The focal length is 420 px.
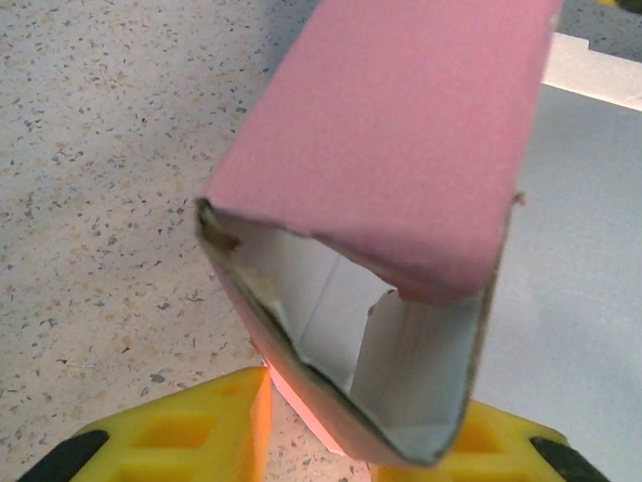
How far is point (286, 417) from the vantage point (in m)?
0.150

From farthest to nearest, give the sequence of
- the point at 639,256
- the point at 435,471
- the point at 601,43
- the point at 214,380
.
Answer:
the point at 601,43
the point at 639,256
the point at 214,380
the point at 435,471

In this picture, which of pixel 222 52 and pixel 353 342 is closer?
pixel 353 342

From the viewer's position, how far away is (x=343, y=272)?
0.174m

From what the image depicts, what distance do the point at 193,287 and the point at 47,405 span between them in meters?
0.063

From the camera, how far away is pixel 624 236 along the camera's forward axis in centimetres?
19.8

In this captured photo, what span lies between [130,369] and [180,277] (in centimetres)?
3.8

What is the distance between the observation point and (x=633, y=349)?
176 mm

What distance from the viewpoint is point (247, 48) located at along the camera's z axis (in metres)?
0.215

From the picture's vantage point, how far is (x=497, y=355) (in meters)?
0.168

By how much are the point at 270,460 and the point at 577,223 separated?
169 mm

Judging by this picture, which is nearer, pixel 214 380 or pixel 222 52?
pixel 214 380

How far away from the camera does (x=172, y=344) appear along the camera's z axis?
6.08 inches

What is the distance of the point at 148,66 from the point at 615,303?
0.789 ft

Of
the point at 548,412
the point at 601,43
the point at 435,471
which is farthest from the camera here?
the point at 601,43

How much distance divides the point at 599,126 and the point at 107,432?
0.254 meters

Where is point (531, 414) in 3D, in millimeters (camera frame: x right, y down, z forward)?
(80, 66, 161)

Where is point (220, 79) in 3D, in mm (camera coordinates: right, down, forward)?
(-50, -79, 205)

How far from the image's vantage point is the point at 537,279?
0.602 ft

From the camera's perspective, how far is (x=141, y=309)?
0.158 meters

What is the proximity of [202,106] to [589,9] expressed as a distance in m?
0.244

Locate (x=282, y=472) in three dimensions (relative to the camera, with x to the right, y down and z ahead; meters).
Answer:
(-0.013, 0.079, 0.143)

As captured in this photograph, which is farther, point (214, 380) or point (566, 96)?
point (566, 96)
